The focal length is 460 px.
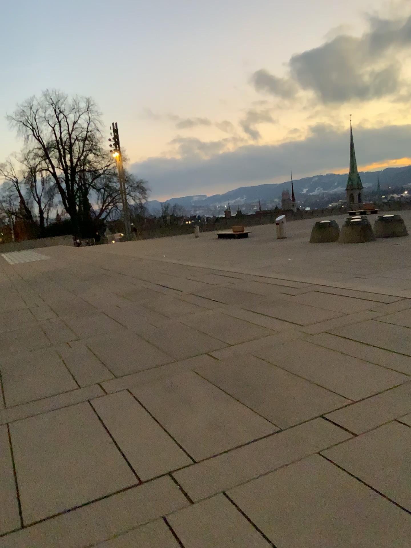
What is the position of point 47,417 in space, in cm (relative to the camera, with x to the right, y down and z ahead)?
(-143, 135, 413)

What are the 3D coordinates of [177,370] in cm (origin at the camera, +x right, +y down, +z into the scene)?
(-29, 112, 497)

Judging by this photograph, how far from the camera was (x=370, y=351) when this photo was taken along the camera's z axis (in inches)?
188

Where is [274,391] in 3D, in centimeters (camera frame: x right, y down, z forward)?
(64, 113, 417)

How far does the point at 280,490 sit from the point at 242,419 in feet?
3.20

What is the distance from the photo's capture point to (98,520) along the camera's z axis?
268 centimetres

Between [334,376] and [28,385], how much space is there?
10.6ft

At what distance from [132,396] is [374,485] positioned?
2433 mm

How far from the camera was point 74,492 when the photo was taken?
9.74 feet

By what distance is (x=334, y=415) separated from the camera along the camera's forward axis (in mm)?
3590

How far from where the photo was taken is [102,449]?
3.48 meters

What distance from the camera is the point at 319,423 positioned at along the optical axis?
3492 mm

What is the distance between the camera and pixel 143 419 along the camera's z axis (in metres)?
3.90

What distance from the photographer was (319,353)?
4965 mm

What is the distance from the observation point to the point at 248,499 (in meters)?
2.70
